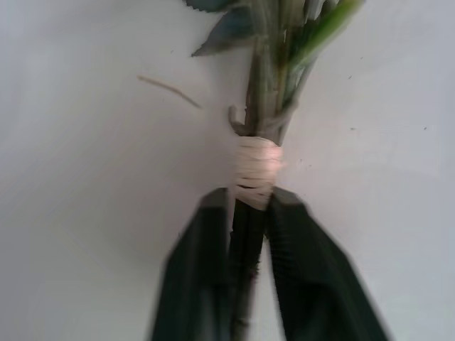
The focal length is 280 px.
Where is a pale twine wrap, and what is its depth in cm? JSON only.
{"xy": [254, 169], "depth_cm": 8.7}
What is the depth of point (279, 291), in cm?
7.6
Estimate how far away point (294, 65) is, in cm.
8.3
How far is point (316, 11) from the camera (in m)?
0.080
